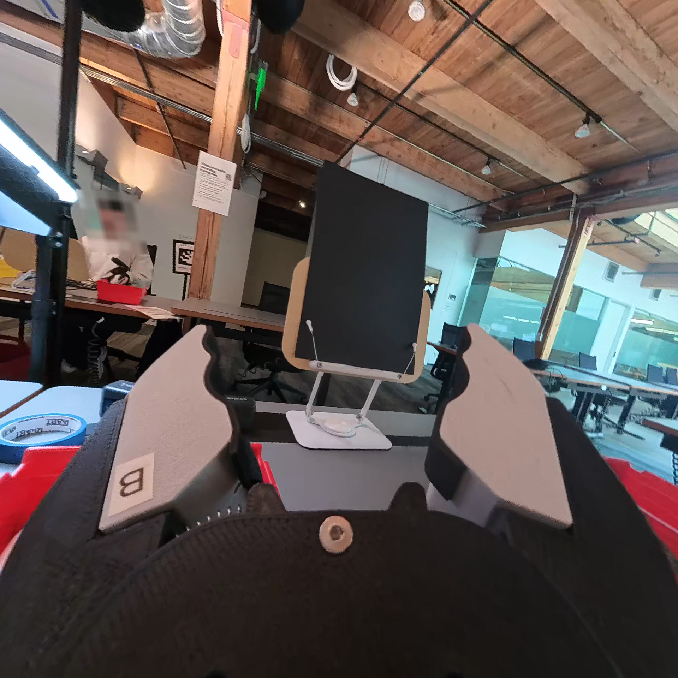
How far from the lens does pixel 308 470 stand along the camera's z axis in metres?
0.492

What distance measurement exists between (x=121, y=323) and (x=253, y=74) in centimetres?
300.2

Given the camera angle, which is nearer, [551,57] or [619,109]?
[551,57]

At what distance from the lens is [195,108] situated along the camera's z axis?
12.809 feet

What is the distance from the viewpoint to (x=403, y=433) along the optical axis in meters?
0.740

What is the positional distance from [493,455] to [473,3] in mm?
3611

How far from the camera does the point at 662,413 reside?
435.2 cm

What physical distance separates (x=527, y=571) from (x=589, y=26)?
3.407 meters

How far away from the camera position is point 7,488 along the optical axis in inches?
8.95

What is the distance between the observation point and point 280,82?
11.479 feet

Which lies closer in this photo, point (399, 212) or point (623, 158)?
point (399, 212)

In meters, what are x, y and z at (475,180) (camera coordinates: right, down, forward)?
(2.308, -2.672, 4.799)

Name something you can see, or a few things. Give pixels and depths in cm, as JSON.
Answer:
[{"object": "grey table", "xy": [348, 484], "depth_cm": 47.9}, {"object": "white stand", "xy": [339, 428], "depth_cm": 65.9}, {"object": "blue tape roll", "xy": [36, 431], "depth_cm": 42.6}]

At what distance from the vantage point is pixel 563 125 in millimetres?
3262

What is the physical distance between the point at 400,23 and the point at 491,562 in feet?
12.497

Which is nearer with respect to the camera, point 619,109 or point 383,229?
point 383,229

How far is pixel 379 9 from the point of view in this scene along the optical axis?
8.018 ft

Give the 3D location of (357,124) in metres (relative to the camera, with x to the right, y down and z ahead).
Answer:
(0.252, -2.962, 3.934)
